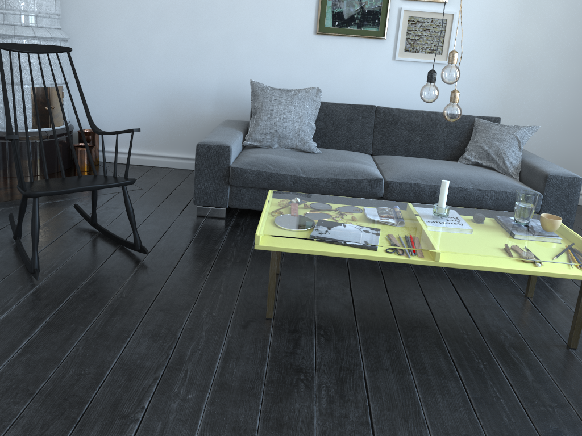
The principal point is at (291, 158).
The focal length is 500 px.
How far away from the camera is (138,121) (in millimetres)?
4246

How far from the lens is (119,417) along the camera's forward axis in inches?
58.2

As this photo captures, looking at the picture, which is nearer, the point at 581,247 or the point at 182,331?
the point at 182,331

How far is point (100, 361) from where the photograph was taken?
1719 mm

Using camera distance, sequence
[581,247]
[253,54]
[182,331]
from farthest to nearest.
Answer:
[581,247]
[253,54]
[182,331]

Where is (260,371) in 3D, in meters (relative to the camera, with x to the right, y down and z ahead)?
(-0.11, 0.74, 1.74)

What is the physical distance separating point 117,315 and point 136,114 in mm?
2515

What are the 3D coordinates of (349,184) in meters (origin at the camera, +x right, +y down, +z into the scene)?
(0.36, 0.16, 3.06)

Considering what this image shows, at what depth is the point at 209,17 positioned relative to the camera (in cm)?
403

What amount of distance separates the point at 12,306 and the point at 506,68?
12.2ft

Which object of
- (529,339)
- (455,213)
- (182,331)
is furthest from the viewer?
(455,213)

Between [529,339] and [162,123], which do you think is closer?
[529,339]

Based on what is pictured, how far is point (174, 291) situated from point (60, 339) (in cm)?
52

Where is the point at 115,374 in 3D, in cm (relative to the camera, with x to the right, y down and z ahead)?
(-58, 72, 166)

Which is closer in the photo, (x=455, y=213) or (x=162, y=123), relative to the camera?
(x=162, y=123)

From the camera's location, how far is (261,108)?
3538 millimetres

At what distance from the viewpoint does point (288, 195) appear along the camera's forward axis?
1225 centimetres

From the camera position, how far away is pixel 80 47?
413 centimetres

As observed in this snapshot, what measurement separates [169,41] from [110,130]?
36.3 inches

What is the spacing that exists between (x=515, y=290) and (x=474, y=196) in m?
0.67

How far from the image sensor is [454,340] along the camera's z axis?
2033 millimetres

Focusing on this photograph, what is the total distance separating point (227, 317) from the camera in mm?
2065

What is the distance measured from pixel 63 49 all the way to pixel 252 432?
2283 mm
